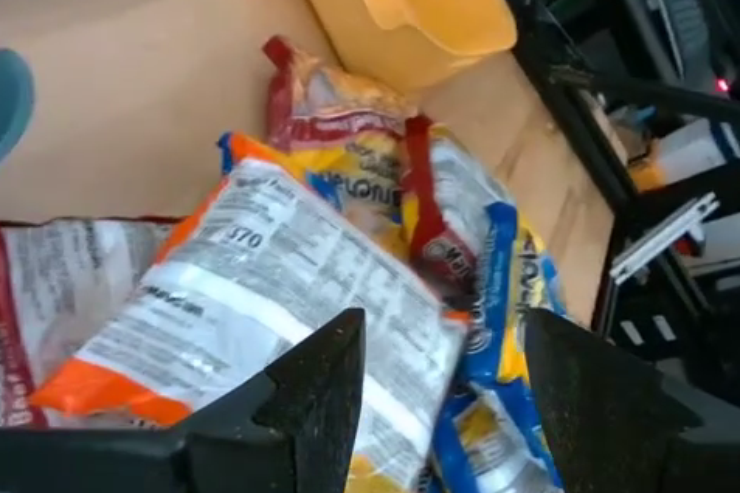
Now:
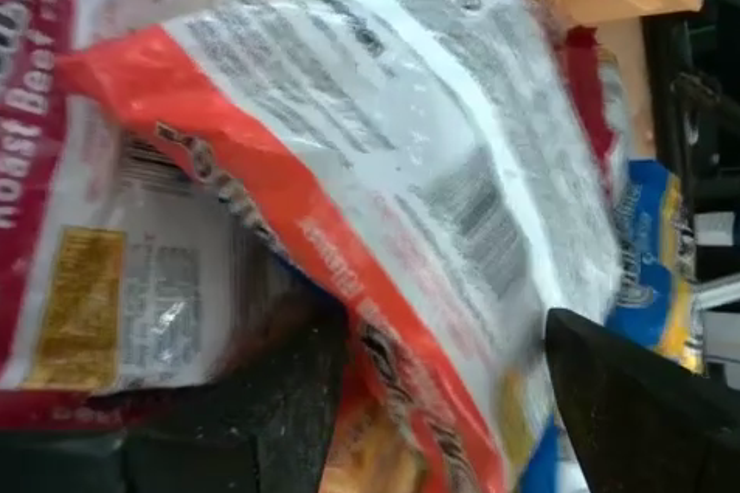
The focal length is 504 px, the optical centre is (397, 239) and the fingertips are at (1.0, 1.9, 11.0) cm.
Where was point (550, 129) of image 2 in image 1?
[342, 287]
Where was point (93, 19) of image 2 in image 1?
[39, 353]
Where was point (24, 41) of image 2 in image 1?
[5, 383]
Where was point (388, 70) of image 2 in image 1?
[211, 320]
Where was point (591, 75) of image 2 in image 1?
[424, 161]
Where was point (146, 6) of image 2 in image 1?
[68, 326]
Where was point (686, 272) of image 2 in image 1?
[527, 297]
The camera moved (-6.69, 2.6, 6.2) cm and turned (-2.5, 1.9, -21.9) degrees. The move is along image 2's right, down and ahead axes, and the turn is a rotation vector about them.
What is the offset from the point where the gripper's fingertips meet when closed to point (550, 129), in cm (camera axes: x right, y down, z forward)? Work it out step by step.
In image 1: (342, 287)
Lens distortion: small
With the camera's turn undone = (342, 287) rotated by (2.5, -1.9, 21.9) degrees = (316, 238)
Disparity in x = 316 − 550 = -234 px
Pixels from centre = 316 − 397 = -81 px
Depth = (focal length × move right − pixels from centre × move ahead) ÷ disparity = (504 × (-6.69) − (-81) × 6.2) ÷ (-234) = (-3371.76 − (-502.2)) ÷ (-234) = -2869.56 ÷ (-234) = 12.3 cm
Right of the camera = (x − centre x) × depth ÷ focal length = (550 − 397) × 12.3 ÷ 504 = 3.7 cm
Down from the camera = (y − centre y) × depth ÷ focal length = (129 − 239) × 12.3 ÷ 504 = -2.7 cm
Offset = (right, down, depth) − fingertips = (3.7, -2.7, 12.3) − (1.0, 1.9, 11.0) = (2.7, -4.6, 1.3) cm
Between the fingers? no
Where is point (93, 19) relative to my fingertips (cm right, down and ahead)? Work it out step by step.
In image 1: (39, 353)
Lens distortion: small
With the camera's turn undone = (39, 353) rotated by (2.5, -1.9, 21.9) degrees = (2, 186)
Disparity in y = 186 − 19 = 167 px
Pixels from centre = 186 − 239 = -53 px
Depth = (focal length × move down − pixels from centre × move ahead) ÷ disparity = (504 × 2.6 − (-53) × 6.2) ÷ 167 = (1310.4 − (-328.6)) ÷ 167 = 1639 ÷ 167 = 9.8 cm
Right of the camera = (x − centre x) × depth ÷ focal length = (93 − 397) × 9.8 ÷ 504 = -5.9 cm
Down from the camera = (y − centre y) × depth ÷ focal length = (19 − 239) × 9.8 ÷ 504 = -4.3 cm
Offset = (right, down, depth) − fingertips = (-5.9, -4.3, 9.8) − (1.0, 1.9, 11.0) = (-6.9, -6.2, -1.2) cm
Between the fingers? no
